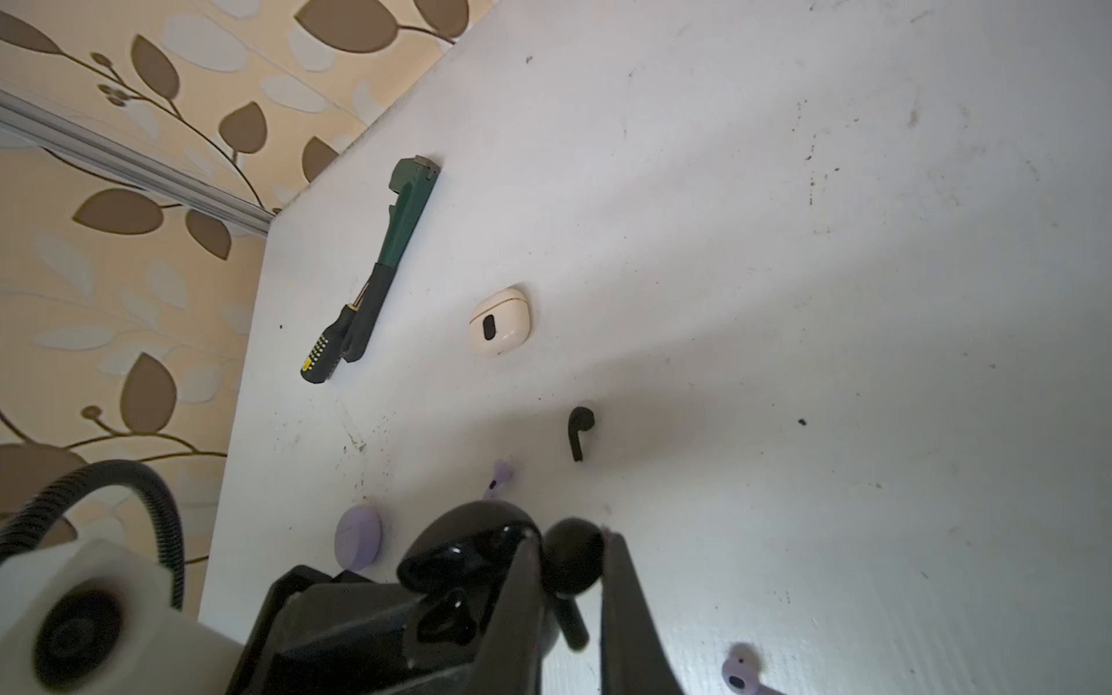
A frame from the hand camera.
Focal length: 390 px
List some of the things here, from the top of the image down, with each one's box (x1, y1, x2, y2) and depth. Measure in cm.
beige earbud case: [469, 288, 531, 357]; 29.2 cm
purple wireless earbud: [334, 504, 382, 572]; 33.0 cm

